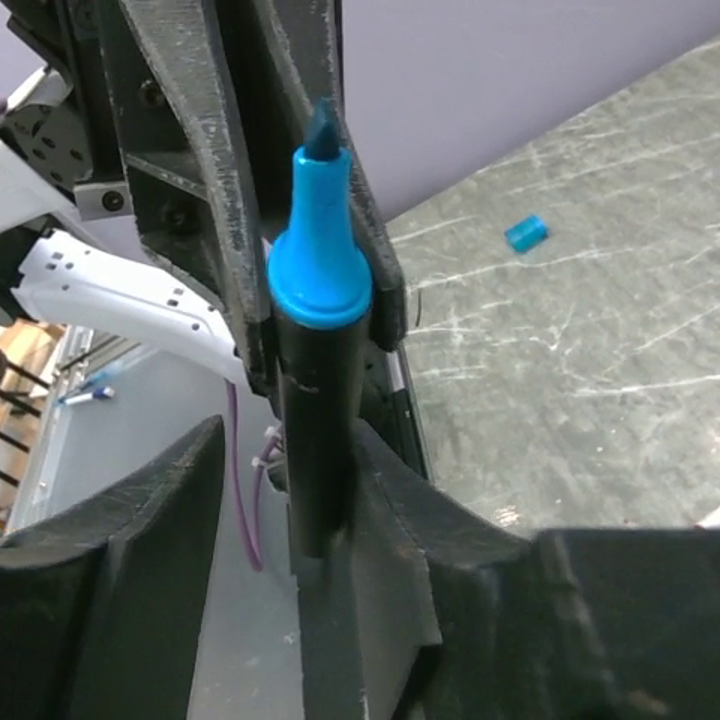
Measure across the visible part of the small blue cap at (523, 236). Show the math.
Physical size ≈ 3.4 cm
Endpoints: (510, 245), (544, 223)
Size in the image = √((544 − 510)² + (245 − 223)²) = 40 px
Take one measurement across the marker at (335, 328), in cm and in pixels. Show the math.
Physical size ≈ 1.4 cm
Endpoints: (277, 334), (367, 325)
Size in the image = √((367 − 277)² + (334 − 325)²) = 90 px
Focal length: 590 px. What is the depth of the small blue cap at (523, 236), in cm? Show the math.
Distance = focal length × physical size ÷ size in the image = 590 × 3.4 ÷ 40 = 50.1 cm
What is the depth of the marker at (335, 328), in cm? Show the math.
Distance = focal length × physical size ÷ size in the image = 590 × 1.4 ÷ 90 = 9.2 cm
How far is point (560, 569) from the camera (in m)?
0.033
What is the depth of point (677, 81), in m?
0.534
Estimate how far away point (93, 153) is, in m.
0.163
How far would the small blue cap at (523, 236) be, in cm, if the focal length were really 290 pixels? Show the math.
Distance = focal length × physical size ÷ size in the image = 290 × 3.4 ÷ 40 = 24.6 cm
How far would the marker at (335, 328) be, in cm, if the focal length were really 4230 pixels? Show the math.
Distance = focal length × physical size ÷ size in the image = 4230 × 1.4 ÷ 90 = 65.8 cm
